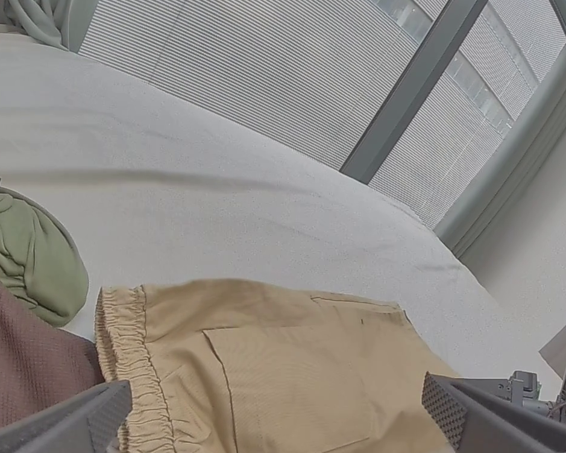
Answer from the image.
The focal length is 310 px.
the depth at the spot at (243, 348)?
0.24 m
Work out which of the spot at (368, 143) and the spot at (262, 111) is closer to the camera.
The spot at (262, 111)
Work out how far the spot at (427, 161) is from the camera's viewpoint.
1.56 m
Kindly provide the distance between the spot at (243, 348) and the spot at (201, 318).
0.04 m
Quick check: how far is the spot at (368, 143) from the spot at (262, 111)?
0.54 m
The spot at (474, 174) vs the spot at (176, 39): is the first one farther from the camera?
Yep
What's the 3D distance the spot at (427, 161) to the spot at (176, 39)?
1.32 m
How far does the spot at (201, 318) lie from the point of view of this shot?
0.25 m
